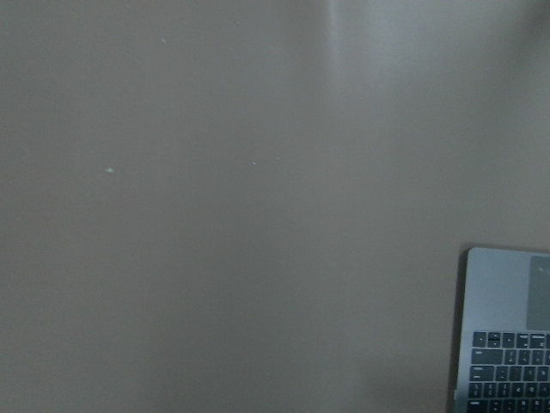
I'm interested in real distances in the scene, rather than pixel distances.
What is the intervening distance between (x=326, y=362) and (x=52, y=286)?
268 mm

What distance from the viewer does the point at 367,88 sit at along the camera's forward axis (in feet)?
1.413

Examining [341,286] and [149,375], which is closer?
[149,375]

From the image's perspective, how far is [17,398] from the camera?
33.6 centimetres

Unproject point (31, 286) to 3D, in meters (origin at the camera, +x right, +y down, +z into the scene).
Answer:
(-0.210, 0.066, 0.343)

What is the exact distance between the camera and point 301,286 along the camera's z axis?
1.324 feet

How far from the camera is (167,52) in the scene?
382mm

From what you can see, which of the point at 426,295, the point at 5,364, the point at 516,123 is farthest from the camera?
the point at 516,123

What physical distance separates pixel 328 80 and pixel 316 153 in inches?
3.12

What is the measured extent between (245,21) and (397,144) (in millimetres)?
205

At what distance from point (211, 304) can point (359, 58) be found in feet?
0.977

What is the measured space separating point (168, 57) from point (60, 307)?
0.814 ft

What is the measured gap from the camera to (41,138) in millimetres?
351

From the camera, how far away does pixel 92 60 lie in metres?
0.365

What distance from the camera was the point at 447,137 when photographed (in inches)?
17.79

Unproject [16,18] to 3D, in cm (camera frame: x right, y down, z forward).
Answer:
(-22.9, -16.8, 35.1)

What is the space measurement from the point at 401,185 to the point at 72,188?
0.328m

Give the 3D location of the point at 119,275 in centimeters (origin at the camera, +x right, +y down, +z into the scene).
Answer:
(-14.1, 6.1, 36.2)

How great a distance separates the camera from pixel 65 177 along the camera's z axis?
1.163 feet

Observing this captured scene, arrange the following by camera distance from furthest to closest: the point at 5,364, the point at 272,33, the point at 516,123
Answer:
1. the point at 516,123
2. the point at 272,33
3. the point at 5,364

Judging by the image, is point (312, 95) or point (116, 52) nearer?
point (116, 52)

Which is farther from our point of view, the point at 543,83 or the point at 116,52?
the point at 543,83

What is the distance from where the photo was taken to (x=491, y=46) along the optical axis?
1.550 ft
